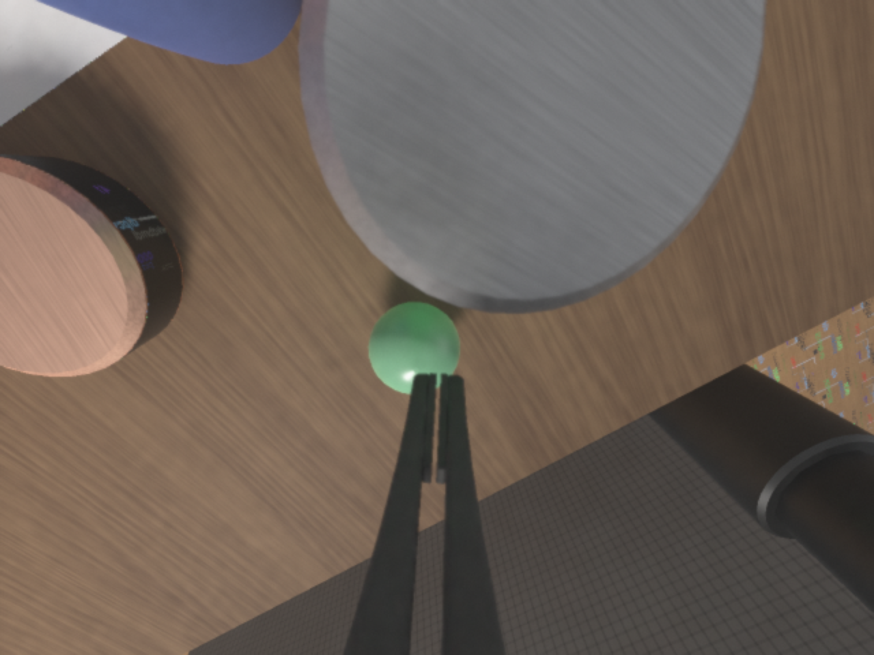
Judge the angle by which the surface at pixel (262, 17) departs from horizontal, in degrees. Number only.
84

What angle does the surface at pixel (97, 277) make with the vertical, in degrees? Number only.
90

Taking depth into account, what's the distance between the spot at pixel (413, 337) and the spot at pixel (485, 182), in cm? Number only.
10.4

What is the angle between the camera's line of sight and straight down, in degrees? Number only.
23

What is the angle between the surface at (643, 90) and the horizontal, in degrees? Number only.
0

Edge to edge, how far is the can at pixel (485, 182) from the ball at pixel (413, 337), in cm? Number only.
3.3

